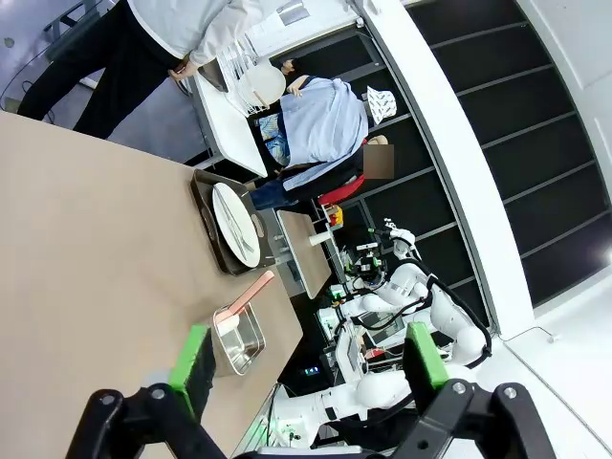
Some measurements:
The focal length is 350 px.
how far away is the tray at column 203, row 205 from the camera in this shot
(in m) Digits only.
0.80
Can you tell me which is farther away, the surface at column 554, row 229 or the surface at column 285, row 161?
surface at column 554, row 229
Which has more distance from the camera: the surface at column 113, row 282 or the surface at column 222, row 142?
surface at column 222, row 142
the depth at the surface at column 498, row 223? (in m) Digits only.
3.82
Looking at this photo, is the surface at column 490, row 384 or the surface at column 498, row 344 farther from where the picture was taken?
surface at column 498, row 344
